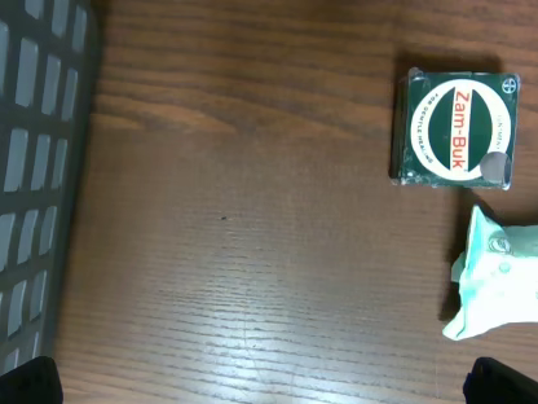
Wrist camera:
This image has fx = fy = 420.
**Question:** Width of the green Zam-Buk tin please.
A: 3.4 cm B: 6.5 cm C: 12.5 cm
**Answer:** B

